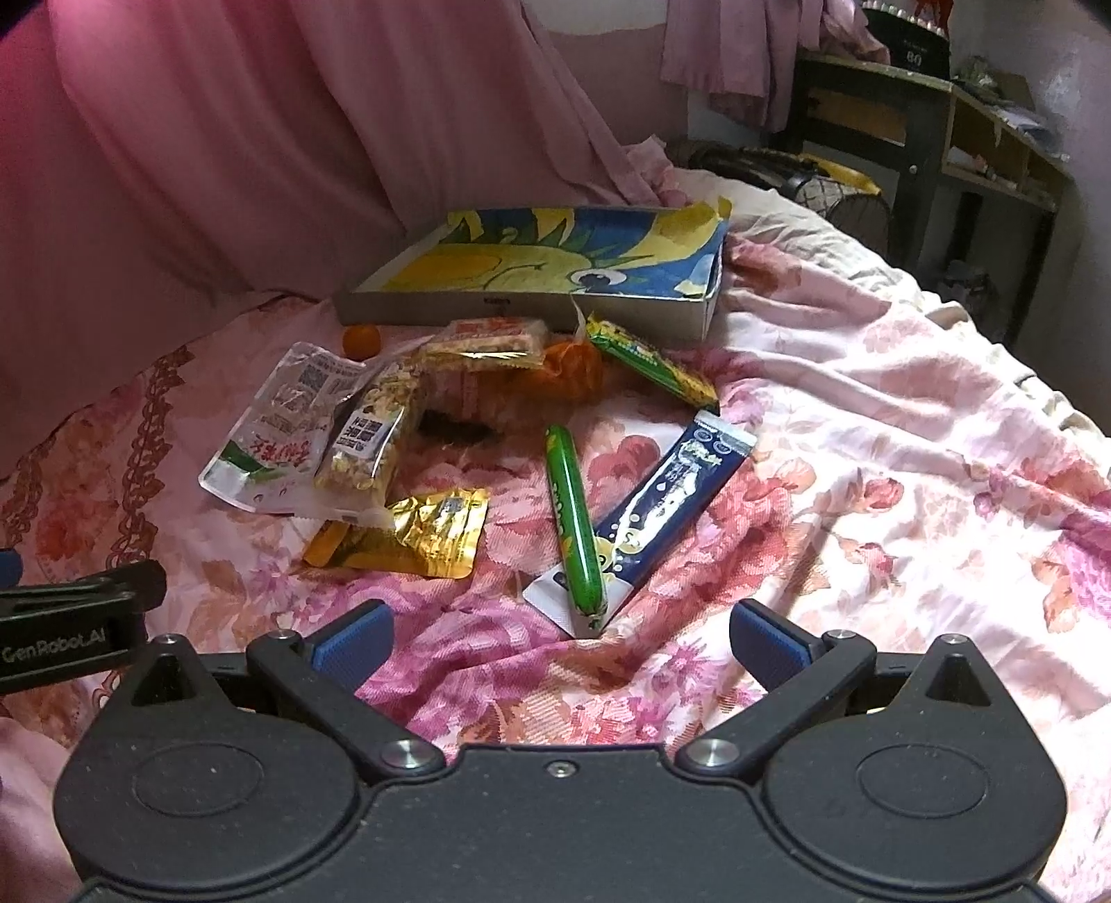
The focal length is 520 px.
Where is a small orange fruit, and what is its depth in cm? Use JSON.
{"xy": [362, 341], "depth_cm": 40.5}
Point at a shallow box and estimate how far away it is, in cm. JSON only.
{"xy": [528, 299], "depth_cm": 38.7}
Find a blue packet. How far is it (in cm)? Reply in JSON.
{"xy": [671, 511], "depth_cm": 29.0}
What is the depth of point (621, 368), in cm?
38.7
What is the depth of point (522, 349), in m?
0.31
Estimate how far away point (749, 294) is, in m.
0.44
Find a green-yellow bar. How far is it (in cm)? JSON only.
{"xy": [650, 365], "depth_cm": 33.7}
